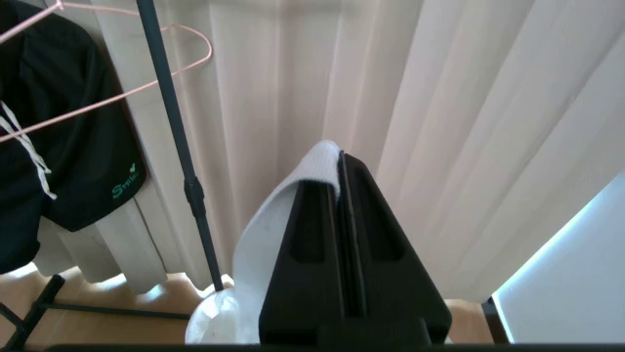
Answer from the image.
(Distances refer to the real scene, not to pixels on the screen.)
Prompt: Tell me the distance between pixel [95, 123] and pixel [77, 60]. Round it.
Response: 0.13 m

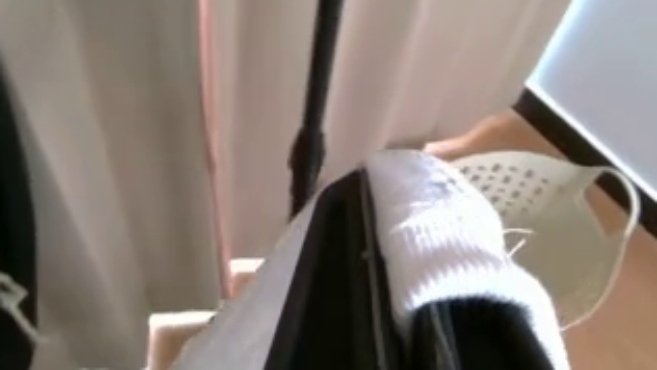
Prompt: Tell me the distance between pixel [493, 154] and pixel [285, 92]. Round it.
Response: 0.53 m

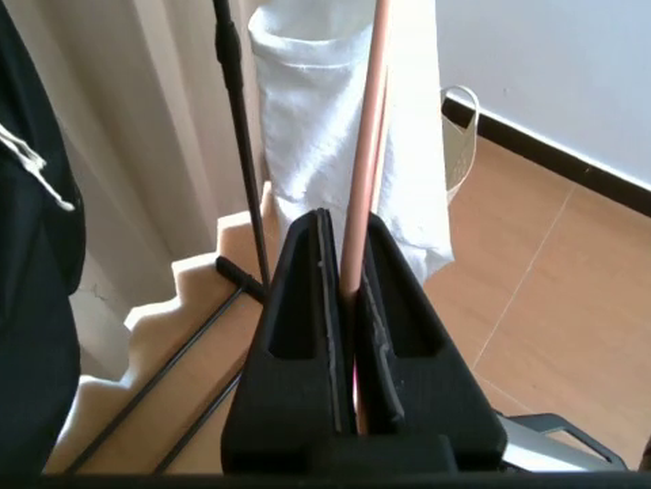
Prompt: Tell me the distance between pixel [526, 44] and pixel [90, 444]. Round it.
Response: 1.72 m

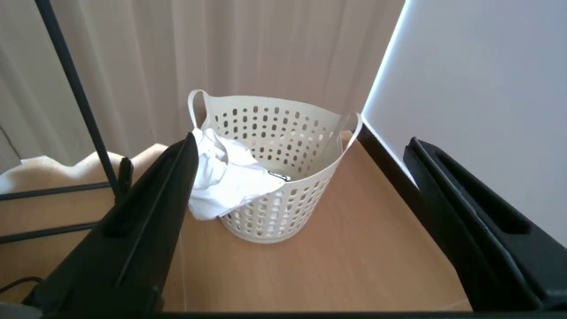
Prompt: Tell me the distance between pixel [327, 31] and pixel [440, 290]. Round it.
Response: 0.92 m

